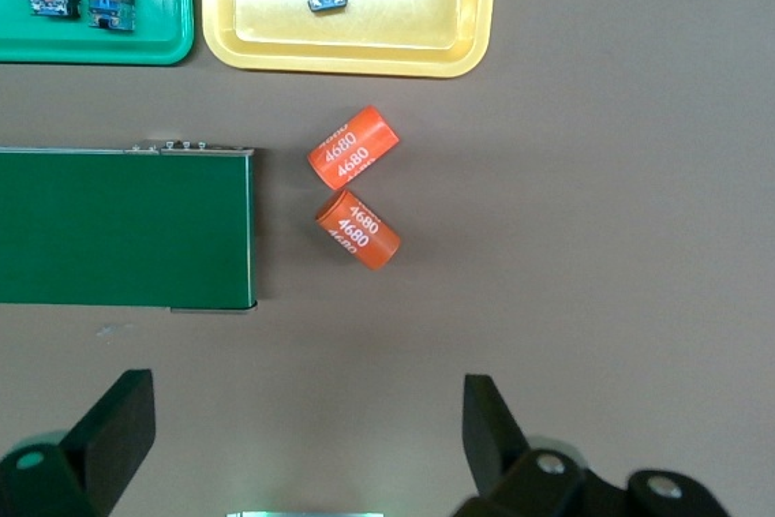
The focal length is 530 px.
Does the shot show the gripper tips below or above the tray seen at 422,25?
below
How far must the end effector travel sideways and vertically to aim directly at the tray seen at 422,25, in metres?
0.085 meters to the right / 0.182 meters up
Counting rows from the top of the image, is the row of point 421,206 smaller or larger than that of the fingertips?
smaller
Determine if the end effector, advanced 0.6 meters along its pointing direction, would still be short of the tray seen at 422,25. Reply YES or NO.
NO
